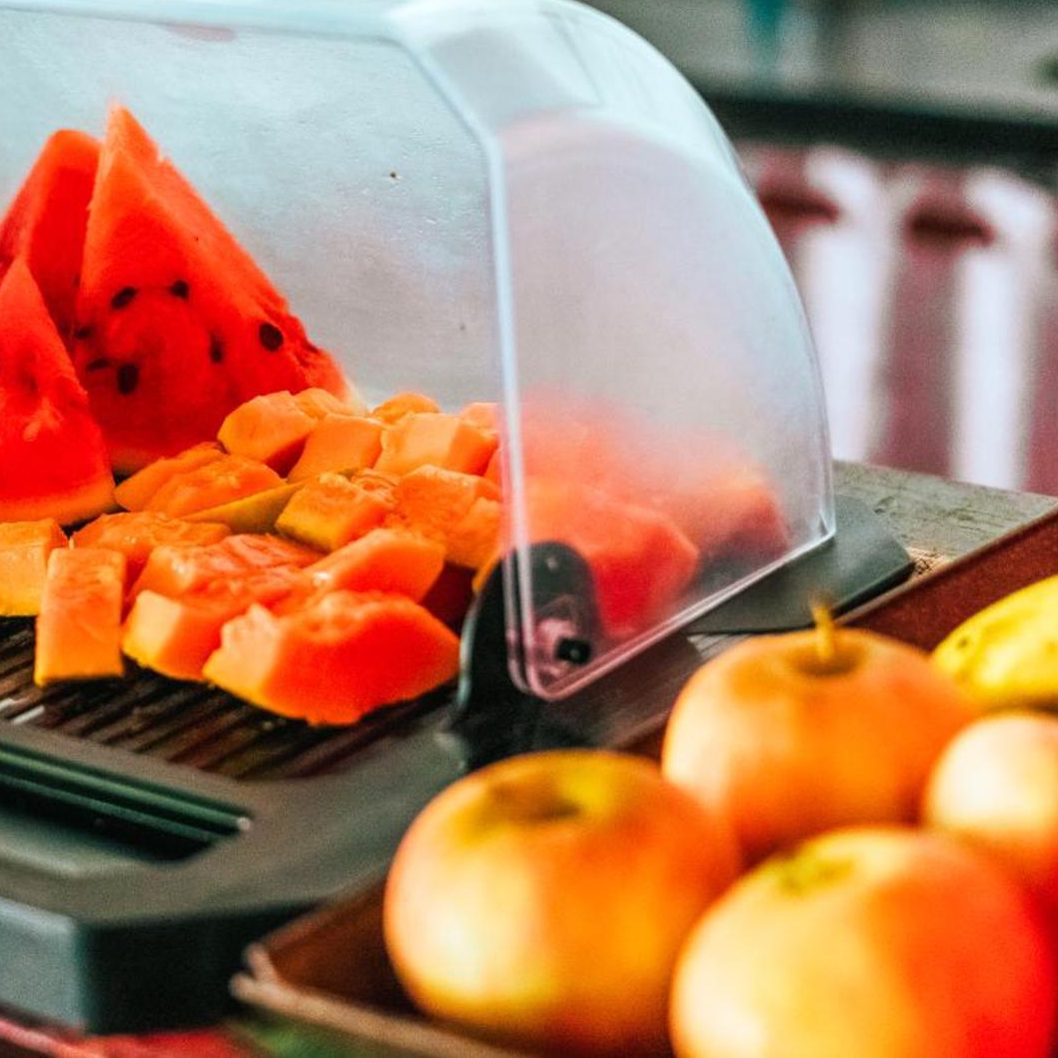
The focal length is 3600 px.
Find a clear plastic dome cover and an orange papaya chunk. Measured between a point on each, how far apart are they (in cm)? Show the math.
Clear plastic dome cover: at (318, 175), depth ≈ 111.7 cm
Orange papaya chunk: at (334, 656), depth ≈ 94.5 cm
Gap in the image plane ≈ 13.2 cm
Depth gap = 111.7 − 94.5 = 17.2 cm
Straight-line distance = √(gap in the image plane² + depth gap²) = √(13.2² + 17.2²) = 21.7 cm
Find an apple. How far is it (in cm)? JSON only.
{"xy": [811, 732], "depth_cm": 81.5}
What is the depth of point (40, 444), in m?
1.089
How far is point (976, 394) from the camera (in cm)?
170.9
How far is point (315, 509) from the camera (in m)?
1.016
